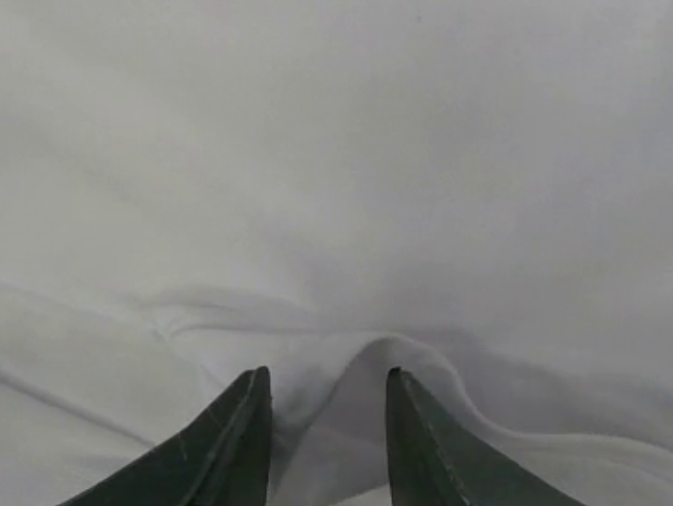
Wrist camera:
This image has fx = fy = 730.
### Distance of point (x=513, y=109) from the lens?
about 0.16 m

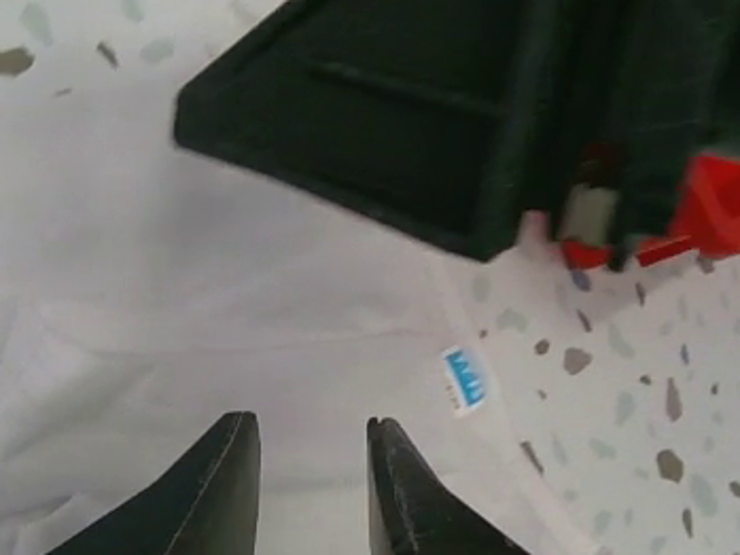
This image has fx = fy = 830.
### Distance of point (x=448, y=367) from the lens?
about 0.31 m

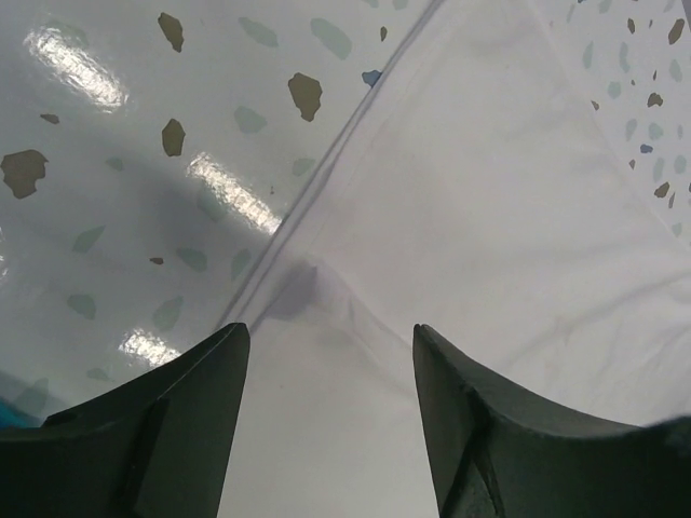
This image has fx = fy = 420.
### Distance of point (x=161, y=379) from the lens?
about 0.09 m

